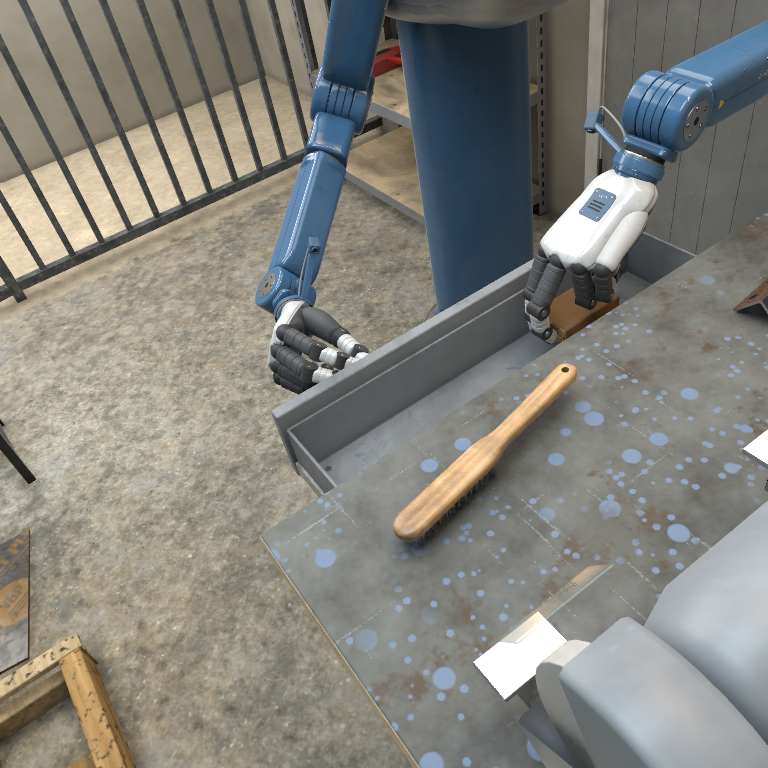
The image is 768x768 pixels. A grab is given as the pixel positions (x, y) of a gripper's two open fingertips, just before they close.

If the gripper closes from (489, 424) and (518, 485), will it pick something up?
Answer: Yes

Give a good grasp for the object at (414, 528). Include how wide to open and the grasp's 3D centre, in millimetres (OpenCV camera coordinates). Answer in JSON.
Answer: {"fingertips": [[469, 441], [523, 479]], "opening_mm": 74, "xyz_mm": [113, 77, 721]}

